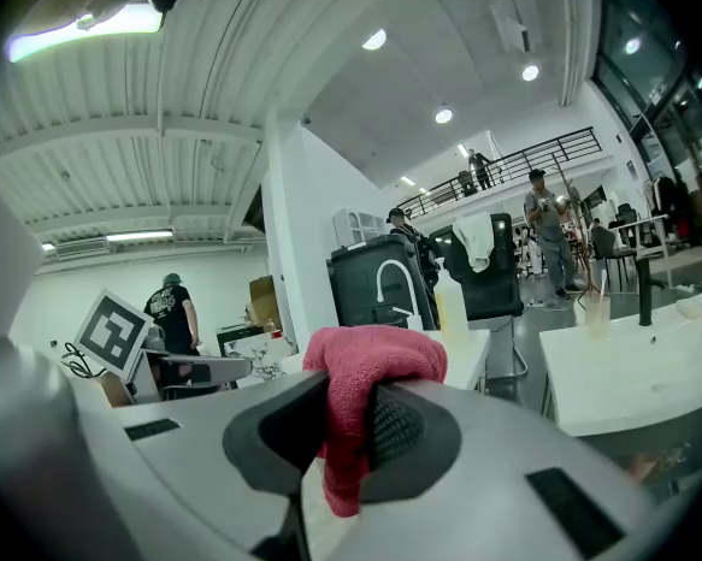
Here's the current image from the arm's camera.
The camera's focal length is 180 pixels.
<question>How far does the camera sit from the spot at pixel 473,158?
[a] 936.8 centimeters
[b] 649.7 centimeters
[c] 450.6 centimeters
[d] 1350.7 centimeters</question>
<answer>[c] 450.6 centimeters</answer>
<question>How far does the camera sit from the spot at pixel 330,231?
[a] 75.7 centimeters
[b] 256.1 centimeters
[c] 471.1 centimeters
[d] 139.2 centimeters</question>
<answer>[b] 256.1 centimeters</answer>
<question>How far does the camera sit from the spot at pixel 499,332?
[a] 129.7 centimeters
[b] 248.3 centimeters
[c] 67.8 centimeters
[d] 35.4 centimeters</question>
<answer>[a] 129.7 centimeters</answer>
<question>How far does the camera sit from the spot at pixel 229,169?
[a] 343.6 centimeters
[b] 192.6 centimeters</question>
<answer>[b] 192.6 centimeters</answer>
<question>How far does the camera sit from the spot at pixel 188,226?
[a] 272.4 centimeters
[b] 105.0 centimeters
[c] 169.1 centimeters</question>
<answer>[a] 272.4 centimeters</answer>
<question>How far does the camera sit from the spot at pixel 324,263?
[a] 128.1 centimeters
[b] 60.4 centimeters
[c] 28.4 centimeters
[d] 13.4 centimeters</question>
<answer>[a] 128.1 centimeters</answer>
